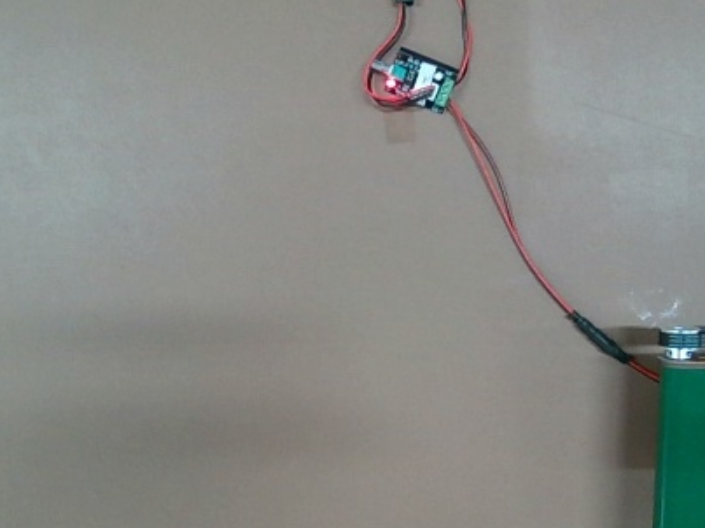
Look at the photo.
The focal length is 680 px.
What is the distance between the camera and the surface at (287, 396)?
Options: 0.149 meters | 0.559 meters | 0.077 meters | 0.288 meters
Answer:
0.559 meters
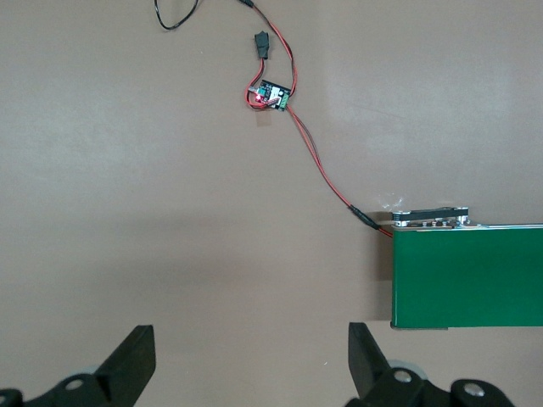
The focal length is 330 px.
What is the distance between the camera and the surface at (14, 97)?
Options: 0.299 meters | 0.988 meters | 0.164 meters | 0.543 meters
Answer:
0.543 meters
